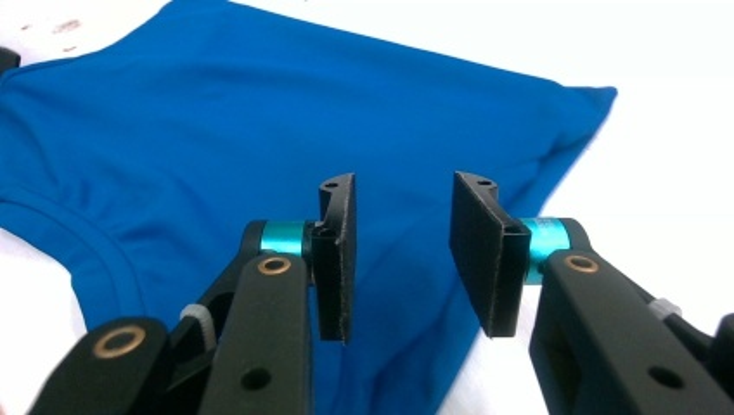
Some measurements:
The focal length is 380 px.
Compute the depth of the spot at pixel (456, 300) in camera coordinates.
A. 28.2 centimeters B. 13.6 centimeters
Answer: B
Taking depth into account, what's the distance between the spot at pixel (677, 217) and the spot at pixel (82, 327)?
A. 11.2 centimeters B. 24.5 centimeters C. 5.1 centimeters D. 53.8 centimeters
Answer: B
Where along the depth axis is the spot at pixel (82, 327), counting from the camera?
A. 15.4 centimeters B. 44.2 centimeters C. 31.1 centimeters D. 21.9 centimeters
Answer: A
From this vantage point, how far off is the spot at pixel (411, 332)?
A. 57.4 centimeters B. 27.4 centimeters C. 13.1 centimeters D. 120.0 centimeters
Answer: C
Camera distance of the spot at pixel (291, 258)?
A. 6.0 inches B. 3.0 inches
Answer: B
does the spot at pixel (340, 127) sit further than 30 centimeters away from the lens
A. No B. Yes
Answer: A
